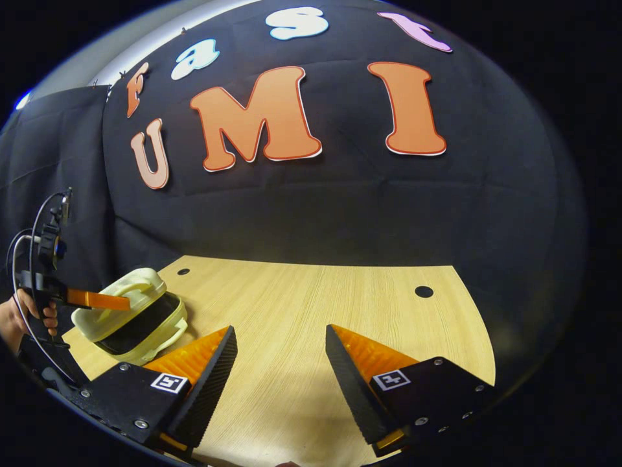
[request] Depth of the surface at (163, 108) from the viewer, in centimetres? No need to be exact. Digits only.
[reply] 47
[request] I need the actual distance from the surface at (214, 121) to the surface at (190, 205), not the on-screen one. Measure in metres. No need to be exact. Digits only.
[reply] 0.34
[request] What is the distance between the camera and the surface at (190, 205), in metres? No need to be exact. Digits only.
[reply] 0.64
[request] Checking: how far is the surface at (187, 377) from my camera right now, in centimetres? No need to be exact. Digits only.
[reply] 6
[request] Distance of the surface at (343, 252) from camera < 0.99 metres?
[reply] yep
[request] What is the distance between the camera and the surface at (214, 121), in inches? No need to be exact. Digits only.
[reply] 18
